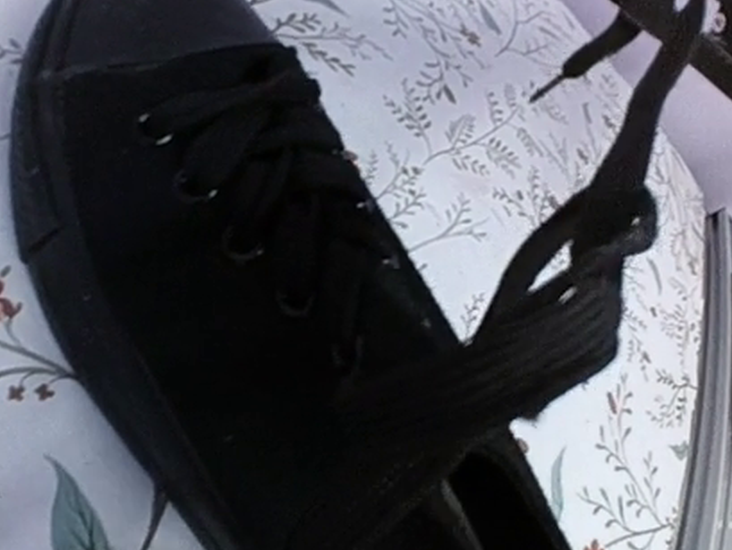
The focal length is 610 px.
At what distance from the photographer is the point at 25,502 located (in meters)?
0.11

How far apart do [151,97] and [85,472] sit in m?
0.09

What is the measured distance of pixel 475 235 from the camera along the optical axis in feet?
0.83

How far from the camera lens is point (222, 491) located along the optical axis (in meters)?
0.11

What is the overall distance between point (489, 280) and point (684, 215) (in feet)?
1.09

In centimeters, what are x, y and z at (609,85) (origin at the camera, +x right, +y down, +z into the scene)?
(22.1, -16.8, 50.3)

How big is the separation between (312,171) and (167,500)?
8.2cm

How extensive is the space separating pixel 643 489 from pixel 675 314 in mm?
151

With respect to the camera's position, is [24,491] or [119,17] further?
[119,17]

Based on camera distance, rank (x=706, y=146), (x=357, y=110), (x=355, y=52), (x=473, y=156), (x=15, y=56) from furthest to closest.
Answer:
(x=706, y=146), (x=473, y=156), (x=355, y=52), (x=357, y=110), (x=15, y=56)

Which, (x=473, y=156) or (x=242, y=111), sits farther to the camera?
(x=473, y=156)

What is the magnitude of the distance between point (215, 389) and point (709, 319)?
423 mm

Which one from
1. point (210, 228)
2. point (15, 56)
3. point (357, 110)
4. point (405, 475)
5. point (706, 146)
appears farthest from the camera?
point (706, 146)

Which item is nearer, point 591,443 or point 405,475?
point 405,475

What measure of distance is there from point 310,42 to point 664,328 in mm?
266

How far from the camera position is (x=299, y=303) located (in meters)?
0.12

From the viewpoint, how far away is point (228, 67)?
5.55 inches

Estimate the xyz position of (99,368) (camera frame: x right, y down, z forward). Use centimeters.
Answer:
(-5.6, 2.0, 11.9)

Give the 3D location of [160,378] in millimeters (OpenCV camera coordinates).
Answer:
(-40, 20, 112)

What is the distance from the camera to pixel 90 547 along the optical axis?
11.3 centimetres

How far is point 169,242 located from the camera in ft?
0.39

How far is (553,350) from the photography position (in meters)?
0.09

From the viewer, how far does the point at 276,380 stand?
117 mm
